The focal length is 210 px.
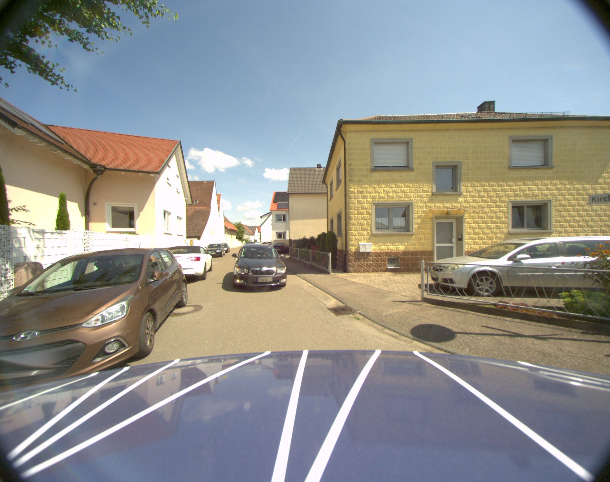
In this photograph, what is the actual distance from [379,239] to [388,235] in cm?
40

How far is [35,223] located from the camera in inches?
302

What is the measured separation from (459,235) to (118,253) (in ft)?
46.4

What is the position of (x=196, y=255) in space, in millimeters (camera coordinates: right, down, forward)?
(-4516, 515, 8830)

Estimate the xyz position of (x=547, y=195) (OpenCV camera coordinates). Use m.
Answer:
(10.74, -2.13, 9.54)

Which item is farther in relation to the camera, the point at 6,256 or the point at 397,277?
the point at 397,277

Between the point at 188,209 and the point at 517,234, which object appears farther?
the point at 188,209

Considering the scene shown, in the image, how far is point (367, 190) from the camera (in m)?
9.53

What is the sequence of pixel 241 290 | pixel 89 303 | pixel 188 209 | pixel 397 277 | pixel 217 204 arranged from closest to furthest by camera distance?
1. pixel 89 303
2. pixel 241 290
3. pixel 397 277
4. pixel 188 209
5. pixel 217 204

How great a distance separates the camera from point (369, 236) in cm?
959

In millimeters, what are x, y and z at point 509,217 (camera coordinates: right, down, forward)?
(9111, -1177, 9579)

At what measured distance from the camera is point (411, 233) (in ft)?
31.7

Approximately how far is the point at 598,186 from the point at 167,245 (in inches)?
863

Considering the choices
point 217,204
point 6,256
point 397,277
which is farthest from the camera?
point 217,204

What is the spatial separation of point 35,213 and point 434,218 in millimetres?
15479

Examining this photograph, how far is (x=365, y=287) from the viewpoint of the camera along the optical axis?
24.6 ft

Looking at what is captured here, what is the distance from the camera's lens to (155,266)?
419cm

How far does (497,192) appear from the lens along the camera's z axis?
9.53 meters

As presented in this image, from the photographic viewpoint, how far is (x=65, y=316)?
2.46 meters

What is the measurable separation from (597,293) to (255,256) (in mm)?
9294

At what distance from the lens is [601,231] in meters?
9.56

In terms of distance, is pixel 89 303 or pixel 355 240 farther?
pixel 355 240

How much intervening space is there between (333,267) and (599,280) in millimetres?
8398
